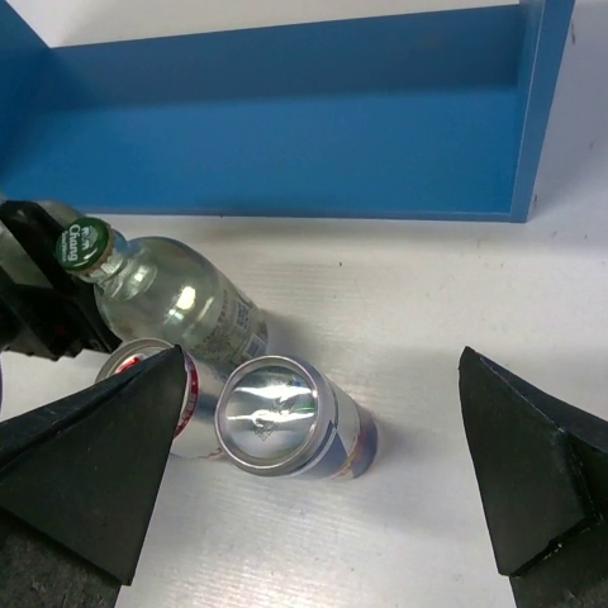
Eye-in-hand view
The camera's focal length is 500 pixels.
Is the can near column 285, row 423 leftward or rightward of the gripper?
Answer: Left
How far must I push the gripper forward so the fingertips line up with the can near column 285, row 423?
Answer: 1.0 cm
